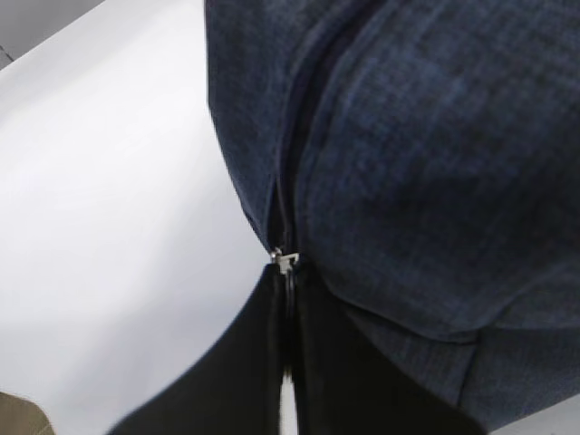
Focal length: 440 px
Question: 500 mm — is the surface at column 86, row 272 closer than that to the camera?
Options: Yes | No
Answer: Yes

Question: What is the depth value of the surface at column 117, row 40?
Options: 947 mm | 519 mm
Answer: 519 mm

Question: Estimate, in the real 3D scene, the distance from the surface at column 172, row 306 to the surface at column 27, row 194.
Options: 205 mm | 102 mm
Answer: 205 mm

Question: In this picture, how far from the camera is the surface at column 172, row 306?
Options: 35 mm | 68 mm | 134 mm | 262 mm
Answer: 262 mm

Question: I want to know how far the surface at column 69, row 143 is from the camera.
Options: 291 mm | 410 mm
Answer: 410 mm

